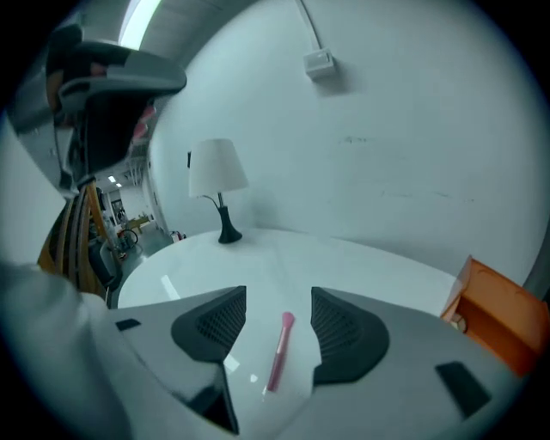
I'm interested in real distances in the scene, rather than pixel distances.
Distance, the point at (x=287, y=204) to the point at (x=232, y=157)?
253 mm

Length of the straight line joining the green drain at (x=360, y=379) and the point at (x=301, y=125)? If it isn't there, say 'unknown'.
unknown

